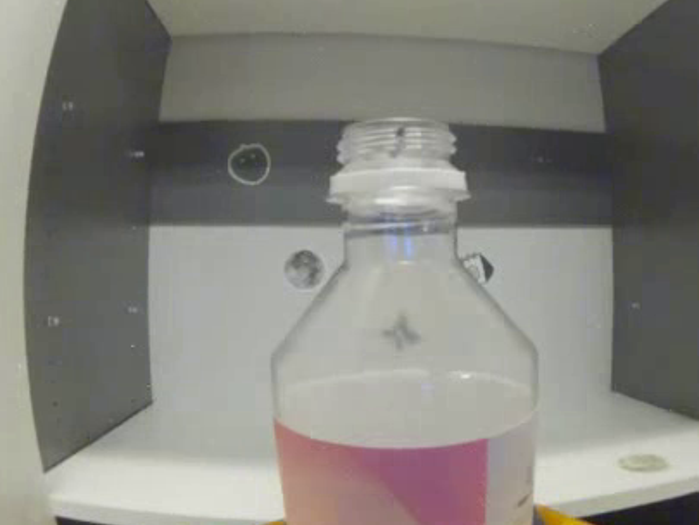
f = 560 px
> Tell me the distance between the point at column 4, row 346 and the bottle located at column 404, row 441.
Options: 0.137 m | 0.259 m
0.259 m
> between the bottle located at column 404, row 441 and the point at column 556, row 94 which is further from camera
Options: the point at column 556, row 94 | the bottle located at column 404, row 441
the point at column 556, row 94
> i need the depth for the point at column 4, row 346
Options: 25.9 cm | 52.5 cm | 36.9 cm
25.9 cm
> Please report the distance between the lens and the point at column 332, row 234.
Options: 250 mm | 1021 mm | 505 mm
505 mm
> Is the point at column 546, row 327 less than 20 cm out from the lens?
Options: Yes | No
No
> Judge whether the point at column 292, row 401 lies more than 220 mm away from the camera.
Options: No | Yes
No
